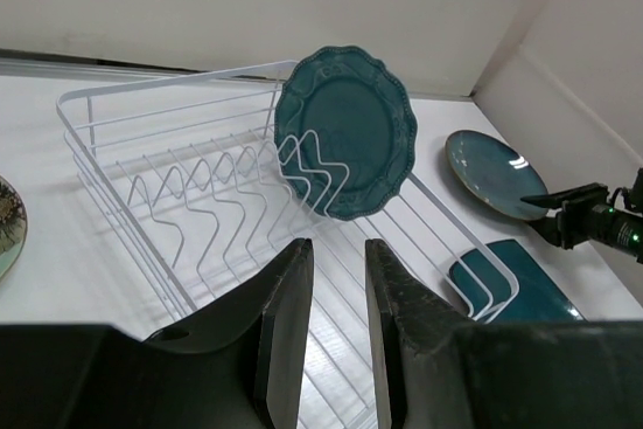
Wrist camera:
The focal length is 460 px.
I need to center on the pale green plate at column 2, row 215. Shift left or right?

Left

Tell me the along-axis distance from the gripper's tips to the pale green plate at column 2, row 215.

Approximately 16.3 centimeters

